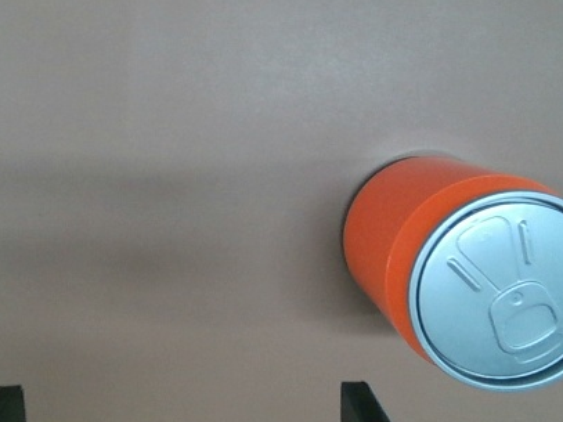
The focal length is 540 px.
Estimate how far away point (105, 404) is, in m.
0.66
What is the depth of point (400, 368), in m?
0.64
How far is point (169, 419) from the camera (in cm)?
66.1
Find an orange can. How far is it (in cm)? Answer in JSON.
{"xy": [490, 273], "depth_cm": 42.2}
